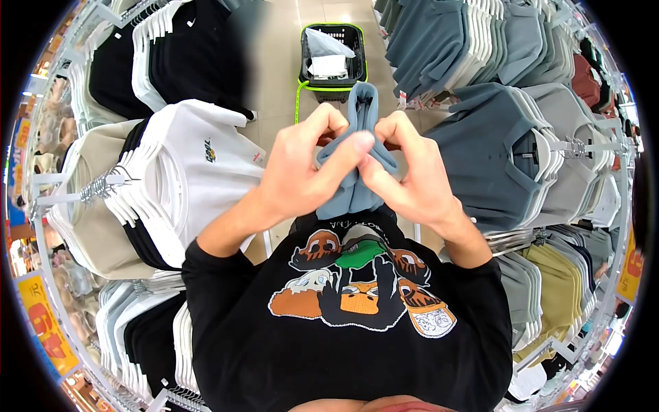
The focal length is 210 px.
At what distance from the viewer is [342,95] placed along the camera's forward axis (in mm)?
1177

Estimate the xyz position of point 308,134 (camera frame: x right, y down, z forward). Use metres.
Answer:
(-0.016, -0.058, 0.168)

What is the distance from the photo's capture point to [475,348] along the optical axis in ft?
0.520

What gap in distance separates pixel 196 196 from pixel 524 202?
89.0 centimetres

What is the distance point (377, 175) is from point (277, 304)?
0.717 feet

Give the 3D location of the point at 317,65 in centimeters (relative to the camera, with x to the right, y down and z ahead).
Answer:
(-6.1, -85.9, 109.8)

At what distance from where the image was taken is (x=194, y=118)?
17.98 inches

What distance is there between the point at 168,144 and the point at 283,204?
1.299 ft

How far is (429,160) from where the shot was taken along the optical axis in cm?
16.3

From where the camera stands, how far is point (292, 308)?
252 millimetres

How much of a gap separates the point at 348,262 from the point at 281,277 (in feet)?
0.364

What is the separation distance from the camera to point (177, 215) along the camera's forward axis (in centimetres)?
41.5

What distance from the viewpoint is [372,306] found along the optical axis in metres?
0.229

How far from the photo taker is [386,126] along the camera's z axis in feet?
0.572

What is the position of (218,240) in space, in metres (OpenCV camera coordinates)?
(-0.150, 0.049, 0.264)

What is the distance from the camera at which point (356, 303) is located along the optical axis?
23.6cm

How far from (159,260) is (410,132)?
2.018 ft
